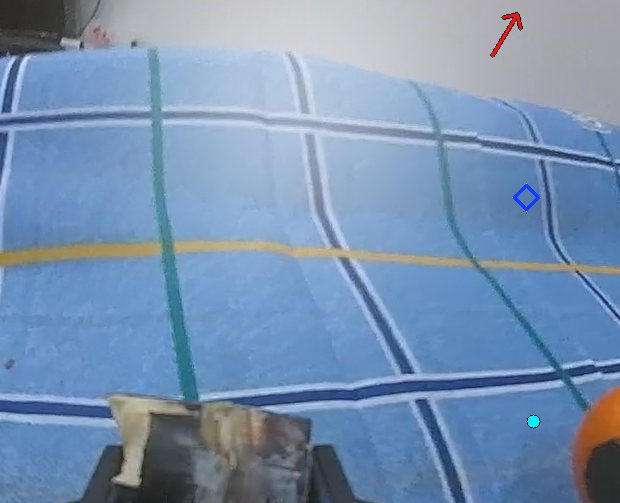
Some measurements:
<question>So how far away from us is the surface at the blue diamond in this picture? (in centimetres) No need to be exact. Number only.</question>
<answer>31</answer>
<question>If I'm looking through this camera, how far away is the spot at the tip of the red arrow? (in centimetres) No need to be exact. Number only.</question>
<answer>107</answer>
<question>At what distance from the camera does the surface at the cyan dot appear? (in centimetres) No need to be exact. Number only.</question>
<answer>18</answer>
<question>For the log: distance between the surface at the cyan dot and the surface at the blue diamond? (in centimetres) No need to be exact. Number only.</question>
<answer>16</answer>
